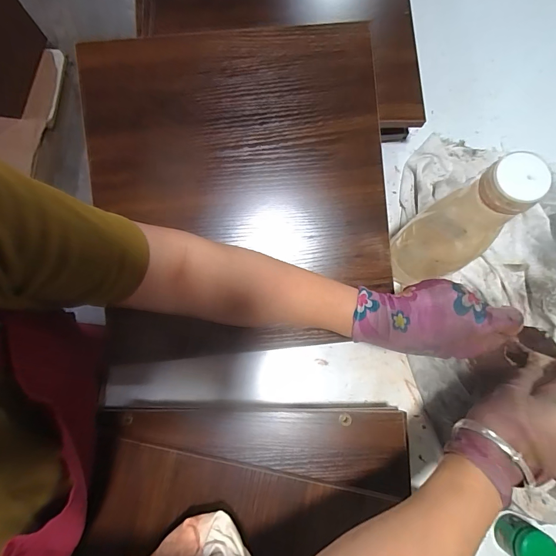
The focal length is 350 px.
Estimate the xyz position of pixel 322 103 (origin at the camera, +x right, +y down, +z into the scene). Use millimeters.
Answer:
(54, -210, 417)

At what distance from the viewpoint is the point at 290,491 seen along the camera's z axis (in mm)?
336

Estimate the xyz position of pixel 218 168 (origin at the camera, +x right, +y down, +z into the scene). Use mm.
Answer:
(-71, -131, 416)

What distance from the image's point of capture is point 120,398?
0.409 meters

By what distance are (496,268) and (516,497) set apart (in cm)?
26.0

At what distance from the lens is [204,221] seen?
429 mm

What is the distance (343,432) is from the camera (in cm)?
35.6

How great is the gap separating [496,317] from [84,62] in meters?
0.524

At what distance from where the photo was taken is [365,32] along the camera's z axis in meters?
0.418

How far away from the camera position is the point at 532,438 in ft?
0.886

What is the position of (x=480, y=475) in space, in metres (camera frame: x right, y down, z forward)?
(0.152, 0.148, 0.260)

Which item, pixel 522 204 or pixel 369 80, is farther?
pixel 369 80

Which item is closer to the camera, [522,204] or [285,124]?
[522,204]

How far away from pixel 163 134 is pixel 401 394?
0.426 m

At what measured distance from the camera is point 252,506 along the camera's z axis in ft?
1.082

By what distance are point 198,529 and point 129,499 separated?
7.5 cm

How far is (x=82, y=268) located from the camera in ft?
0.805

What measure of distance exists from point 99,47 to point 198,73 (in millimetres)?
123

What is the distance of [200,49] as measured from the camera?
0.415 m

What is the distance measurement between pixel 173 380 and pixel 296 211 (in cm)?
25.6
